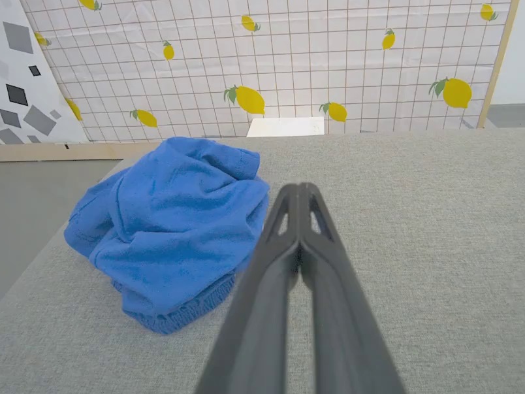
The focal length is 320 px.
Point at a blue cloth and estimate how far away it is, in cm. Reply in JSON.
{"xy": [166, 222], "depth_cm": 24.2}
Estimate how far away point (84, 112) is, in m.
1.023
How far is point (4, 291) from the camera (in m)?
0.752
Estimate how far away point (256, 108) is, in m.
0.972
